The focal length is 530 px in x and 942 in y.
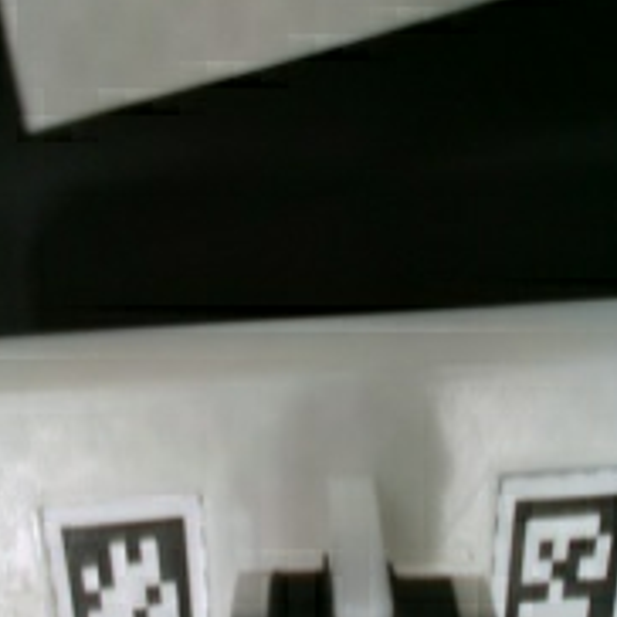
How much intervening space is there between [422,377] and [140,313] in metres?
0.055

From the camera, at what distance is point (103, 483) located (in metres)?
0.078

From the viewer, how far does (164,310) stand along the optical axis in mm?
102

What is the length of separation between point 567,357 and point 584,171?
3.3 cm

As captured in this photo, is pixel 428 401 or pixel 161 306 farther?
pixel 161 306

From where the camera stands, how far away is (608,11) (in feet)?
0.301

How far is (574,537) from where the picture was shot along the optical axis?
0.080 metres

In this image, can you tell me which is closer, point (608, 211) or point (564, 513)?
point (564, 513)

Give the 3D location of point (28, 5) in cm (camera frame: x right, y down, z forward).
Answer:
(-4.0, -2.4, 7.8)

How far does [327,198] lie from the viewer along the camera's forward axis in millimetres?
98

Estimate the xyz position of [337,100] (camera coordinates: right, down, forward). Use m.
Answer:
(0.005, -0.021, 0.094)

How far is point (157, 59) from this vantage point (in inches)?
3.15

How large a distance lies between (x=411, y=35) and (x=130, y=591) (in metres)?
0.068

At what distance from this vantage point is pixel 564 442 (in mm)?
77

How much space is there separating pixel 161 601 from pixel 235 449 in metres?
0.019

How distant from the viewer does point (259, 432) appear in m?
0.076

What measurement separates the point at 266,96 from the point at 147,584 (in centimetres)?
4.9

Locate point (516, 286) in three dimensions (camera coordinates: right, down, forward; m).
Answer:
(0.040, -0.002, 0.103)

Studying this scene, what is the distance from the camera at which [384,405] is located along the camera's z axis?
0.075 meters

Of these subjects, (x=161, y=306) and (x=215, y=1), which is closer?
(x=215, y=1)
